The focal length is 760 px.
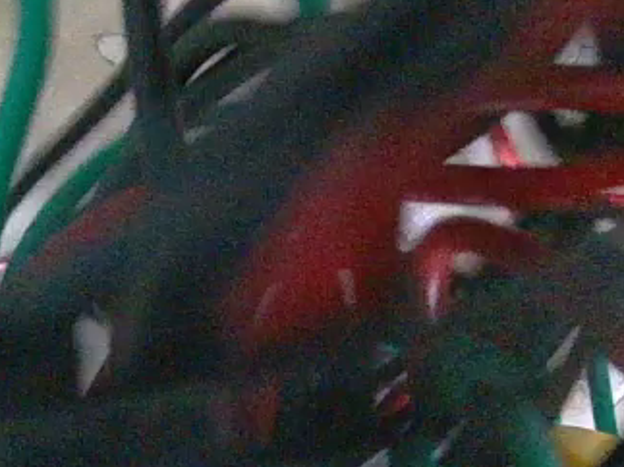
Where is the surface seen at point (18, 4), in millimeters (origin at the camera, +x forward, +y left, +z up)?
(109, 45, 35)

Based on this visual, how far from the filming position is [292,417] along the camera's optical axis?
9.7cm

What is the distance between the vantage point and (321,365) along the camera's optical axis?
0.10 meters

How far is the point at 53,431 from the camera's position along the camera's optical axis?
0.293 ft

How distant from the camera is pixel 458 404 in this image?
0.11 meters

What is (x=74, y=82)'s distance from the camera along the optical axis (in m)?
0.11

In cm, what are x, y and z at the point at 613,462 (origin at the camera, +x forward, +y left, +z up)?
(8.7, -3.2, -2.4)

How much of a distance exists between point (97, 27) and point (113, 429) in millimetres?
61

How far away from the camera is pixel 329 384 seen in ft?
0.33

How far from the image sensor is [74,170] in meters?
0.11

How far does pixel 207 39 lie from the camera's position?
0.12 m

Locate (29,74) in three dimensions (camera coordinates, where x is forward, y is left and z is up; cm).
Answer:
(10.8, 4.2, 2.4)

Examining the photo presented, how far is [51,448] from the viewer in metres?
0.09
